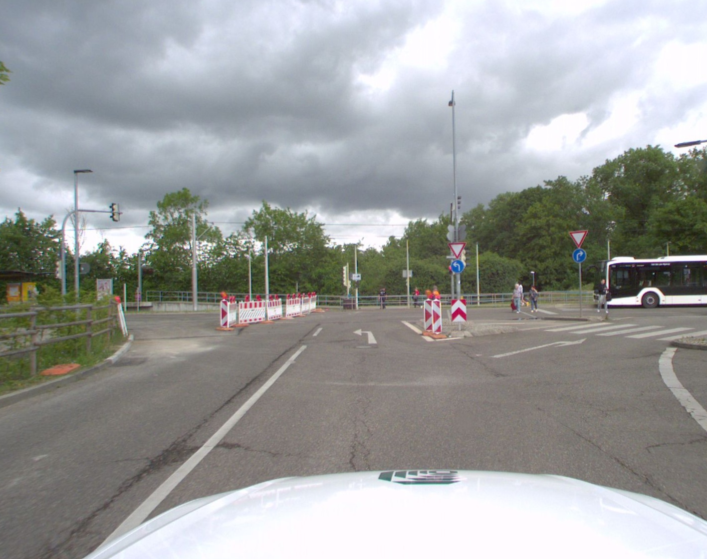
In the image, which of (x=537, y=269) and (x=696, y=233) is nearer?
(x=696, y=233)

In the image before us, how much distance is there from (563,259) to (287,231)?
4047 centimetres

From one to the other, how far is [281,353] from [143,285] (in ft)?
148

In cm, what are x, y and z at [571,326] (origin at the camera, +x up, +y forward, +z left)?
(-177, 1766, -838)

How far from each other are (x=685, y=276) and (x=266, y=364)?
2865 cm

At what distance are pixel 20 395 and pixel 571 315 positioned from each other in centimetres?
2218

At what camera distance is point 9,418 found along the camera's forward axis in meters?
6.47

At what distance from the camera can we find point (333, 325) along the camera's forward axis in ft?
70.8

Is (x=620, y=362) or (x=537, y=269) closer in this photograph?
(x=620, y=362)

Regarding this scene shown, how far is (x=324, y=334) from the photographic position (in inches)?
687

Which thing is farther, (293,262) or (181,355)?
(293,262)

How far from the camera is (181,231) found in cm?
5357

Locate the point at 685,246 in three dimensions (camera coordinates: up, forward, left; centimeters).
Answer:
(347, 4825, -3587)

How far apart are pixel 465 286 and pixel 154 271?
32.4 metres

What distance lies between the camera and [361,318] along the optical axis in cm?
2582

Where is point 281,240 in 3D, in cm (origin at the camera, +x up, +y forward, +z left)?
(435, 5746, 792)

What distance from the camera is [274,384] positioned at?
8.26m

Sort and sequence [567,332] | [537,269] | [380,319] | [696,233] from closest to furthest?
[567,332]
[380,319]
[696,233]
[537,269]

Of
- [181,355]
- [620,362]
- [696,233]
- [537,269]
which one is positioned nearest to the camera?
[620,362]

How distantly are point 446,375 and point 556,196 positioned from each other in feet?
232

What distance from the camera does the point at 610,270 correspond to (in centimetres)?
2673

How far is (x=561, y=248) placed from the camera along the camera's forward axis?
6950 cm

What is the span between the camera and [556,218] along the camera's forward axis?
226 ft
